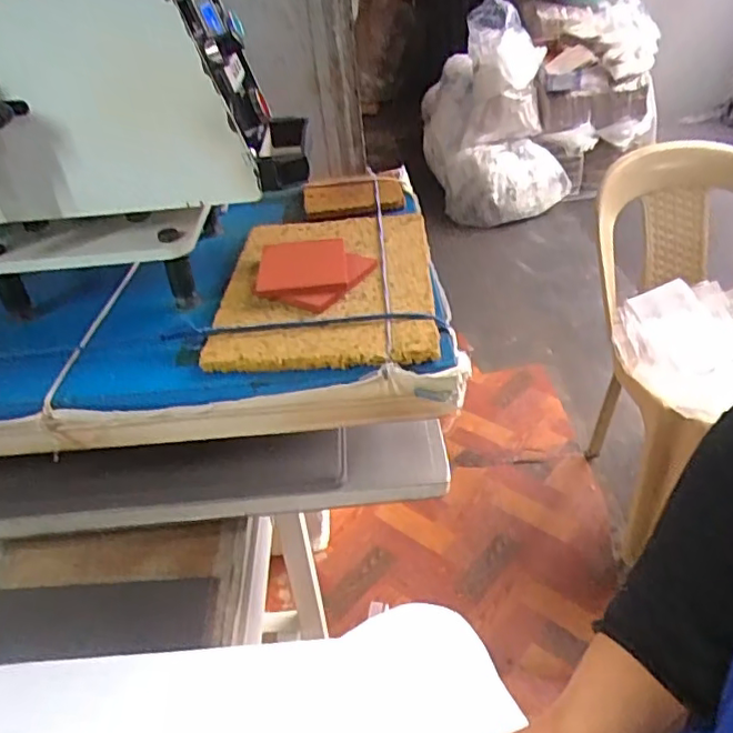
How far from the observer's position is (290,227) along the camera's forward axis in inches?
26.39

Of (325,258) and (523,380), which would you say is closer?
(325,258)

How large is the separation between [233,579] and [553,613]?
3.633 feet

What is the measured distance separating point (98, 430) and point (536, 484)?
4.860 feet

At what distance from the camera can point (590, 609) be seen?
1.506 metres

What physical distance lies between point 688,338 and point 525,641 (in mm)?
772

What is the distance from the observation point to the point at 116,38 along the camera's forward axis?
0.443 meters

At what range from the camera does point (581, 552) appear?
64.96 inches

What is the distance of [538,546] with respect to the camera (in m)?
1.639

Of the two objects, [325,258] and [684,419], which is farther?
[684,419]

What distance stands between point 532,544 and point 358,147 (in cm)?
113.1

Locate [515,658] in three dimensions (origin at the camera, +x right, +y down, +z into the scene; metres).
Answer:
(0.318, 0.621, 1.347)

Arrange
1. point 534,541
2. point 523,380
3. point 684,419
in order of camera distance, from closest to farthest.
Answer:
point 684,419
point 534,541
point 523,380

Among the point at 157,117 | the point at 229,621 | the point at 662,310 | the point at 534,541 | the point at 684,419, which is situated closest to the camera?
the point at 157,117

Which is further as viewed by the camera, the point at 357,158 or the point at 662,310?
the point at 357,158

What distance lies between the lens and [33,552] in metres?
0.633

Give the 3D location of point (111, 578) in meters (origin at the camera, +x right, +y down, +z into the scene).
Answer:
(-0.243, 0.202, 0.604)

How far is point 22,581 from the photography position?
0.605 metres

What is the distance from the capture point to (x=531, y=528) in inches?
66.22

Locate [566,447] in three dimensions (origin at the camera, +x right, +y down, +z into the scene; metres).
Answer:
(0.599, 0.241, 1.889)

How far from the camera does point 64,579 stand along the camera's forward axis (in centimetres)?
60.4

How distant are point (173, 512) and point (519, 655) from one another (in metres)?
1.049

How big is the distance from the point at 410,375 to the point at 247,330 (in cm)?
13.9
